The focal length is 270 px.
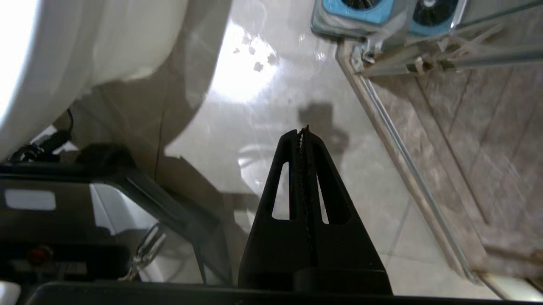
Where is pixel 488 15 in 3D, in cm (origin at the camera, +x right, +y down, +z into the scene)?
(17.4, -11.2, 21.9)

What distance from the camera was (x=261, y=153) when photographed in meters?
0.632

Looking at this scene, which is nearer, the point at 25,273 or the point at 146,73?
the point at 25,273

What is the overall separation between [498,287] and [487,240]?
105 millimetres

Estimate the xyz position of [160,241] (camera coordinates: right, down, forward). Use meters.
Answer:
(-0.174, 0.137, 0.422)

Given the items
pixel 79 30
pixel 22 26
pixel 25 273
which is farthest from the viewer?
pixel 25 273

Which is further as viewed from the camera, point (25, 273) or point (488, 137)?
point (488, 137)

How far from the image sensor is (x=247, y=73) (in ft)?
1.926

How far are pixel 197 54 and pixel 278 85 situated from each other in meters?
0.184

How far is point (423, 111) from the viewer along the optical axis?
57.8cm

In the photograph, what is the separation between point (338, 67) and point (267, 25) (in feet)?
0.569

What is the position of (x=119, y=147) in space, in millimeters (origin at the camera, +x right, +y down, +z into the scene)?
(-326, -13, 581)

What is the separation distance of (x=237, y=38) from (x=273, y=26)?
79 millimetres

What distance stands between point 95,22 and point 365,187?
58.5 centimetres

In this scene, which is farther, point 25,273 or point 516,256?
point 516,256

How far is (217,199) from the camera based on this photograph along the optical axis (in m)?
0.658

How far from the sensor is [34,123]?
224 millimetres

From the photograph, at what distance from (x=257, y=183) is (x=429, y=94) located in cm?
42.0

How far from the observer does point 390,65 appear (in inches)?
15.72

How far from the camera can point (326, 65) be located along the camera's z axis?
0.582 m

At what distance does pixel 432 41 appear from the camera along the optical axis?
292 millimetres

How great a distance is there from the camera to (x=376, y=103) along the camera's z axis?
574 millimetres

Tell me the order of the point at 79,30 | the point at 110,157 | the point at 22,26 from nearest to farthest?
the point at 22,26, the point at 79,30, the point at 110,157
